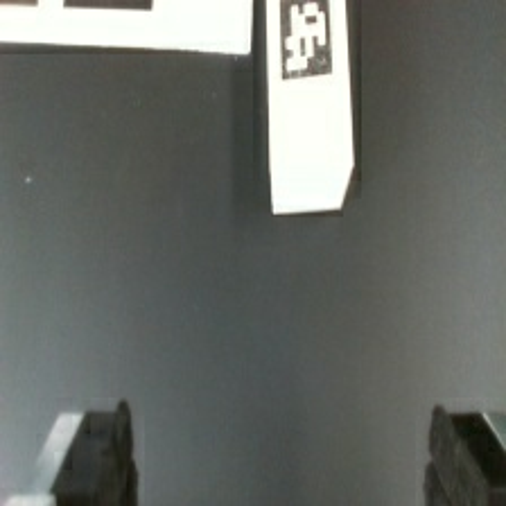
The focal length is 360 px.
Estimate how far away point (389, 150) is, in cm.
16.0
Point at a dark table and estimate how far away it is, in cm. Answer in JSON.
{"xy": [159, 272], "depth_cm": 16.1}
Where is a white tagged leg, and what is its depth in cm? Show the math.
Pixel: (312, 114)
Edge pixels: (270, 107), (353, 105)
Span in pixels = sqrt((353 - 270)^2 + (107 - 105)^2) = 83 px
Physical span: about 3.1 cm
Distance = focal length * physical span / span in pixels = 360 * 3.1 / 83 = 13.4 cm
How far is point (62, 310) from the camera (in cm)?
16.1
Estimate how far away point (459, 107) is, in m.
0.160
